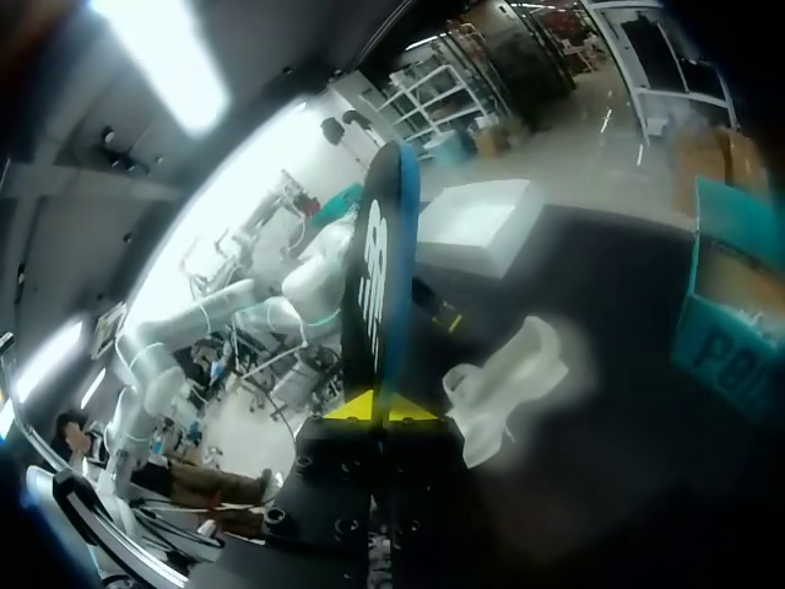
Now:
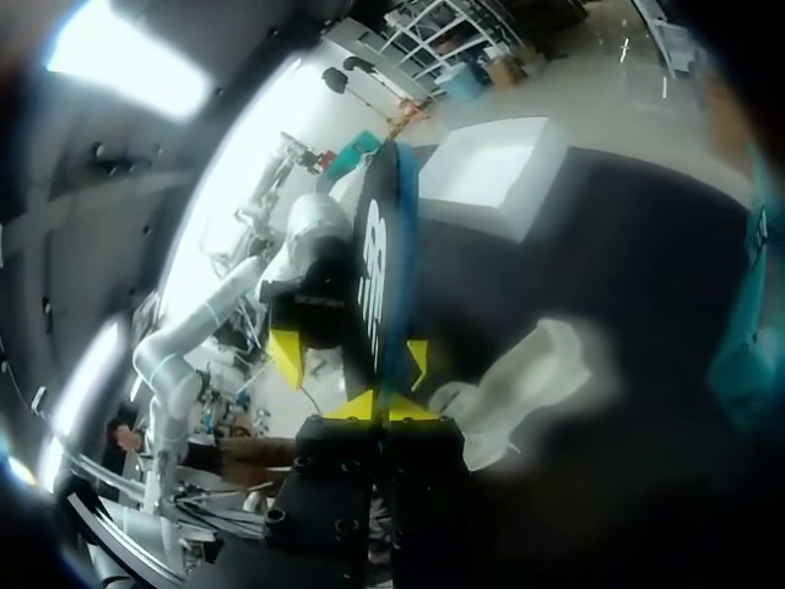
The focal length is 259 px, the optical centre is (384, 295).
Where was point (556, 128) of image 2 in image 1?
[536, 189]
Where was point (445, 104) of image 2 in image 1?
[430, 169]
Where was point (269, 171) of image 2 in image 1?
[264, 204]
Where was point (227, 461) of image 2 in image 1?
[178, 487]
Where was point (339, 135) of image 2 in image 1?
[329, 185]
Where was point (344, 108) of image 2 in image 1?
[336, 160]
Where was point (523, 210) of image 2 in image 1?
[505, 252]
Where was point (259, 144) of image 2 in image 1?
[251, 179]
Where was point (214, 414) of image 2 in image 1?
[164, 442]
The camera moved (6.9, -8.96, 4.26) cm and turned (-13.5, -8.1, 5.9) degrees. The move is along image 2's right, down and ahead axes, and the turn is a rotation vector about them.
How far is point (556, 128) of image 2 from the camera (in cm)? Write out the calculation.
Same point in image 1: (536, 189)
Lens distortion: too large to triangulate
Estimated depth ≈ 37.9 cm
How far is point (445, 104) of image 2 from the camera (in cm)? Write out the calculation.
Same point in image 1: (430, 169)
Lens distortion: too large to triangulate
Estimated depth ≈ 325.6 cm
